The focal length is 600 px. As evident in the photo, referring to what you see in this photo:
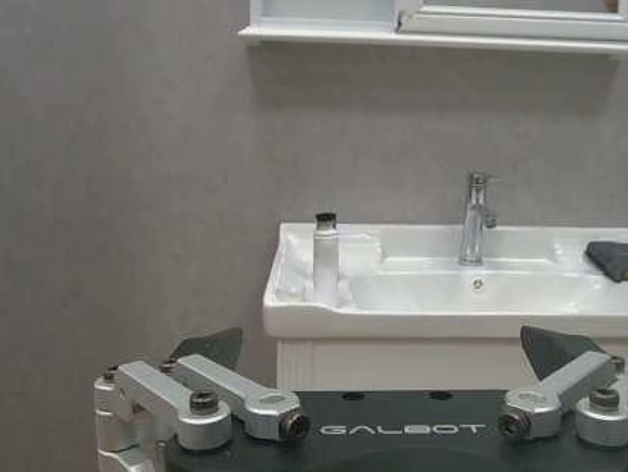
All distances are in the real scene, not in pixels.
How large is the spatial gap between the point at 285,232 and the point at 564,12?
2.327ft

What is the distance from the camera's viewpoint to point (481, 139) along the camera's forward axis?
1.248m

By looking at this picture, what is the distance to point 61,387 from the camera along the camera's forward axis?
4.496 feet

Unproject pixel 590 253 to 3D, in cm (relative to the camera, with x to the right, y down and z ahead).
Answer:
(57.7, 3.6, 121.7)

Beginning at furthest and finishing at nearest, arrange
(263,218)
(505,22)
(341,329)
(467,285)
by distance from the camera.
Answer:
1. (263,218)
2. (467,285)
3. (505,22)
4. (341,329)

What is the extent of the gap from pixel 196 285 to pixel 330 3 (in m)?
0.655

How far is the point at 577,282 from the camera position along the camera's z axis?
46.12 inches

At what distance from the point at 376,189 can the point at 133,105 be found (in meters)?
0.532

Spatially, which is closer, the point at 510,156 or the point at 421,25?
the point at 421,25

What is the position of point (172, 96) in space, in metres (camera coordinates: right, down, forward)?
(-0.289, -0.287, 1.236)

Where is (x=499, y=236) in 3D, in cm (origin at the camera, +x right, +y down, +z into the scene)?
(39.9, 0.1, 126.8)

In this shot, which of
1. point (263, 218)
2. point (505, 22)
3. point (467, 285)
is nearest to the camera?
point (505, 22)

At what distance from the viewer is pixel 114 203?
1.283 metres

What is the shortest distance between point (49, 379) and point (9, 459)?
212 mm

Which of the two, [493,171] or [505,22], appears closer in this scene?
[505,22]

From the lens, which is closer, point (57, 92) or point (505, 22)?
point (505, 22)

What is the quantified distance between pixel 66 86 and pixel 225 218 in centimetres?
41.9

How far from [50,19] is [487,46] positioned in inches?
34.10

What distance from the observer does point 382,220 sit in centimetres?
128.5

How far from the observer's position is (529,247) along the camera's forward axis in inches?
49.90

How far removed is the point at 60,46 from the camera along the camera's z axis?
1.219m

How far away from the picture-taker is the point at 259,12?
43.61 inches

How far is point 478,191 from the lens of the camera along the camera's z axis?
117.8 centimetres
